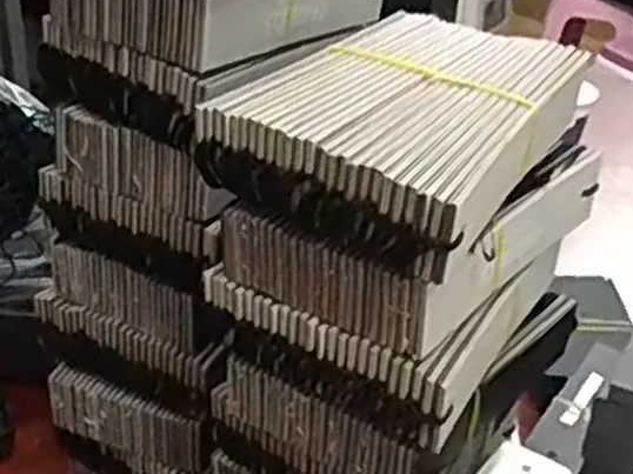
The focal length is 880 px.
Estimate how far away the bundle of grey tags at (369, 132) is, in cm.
33.9
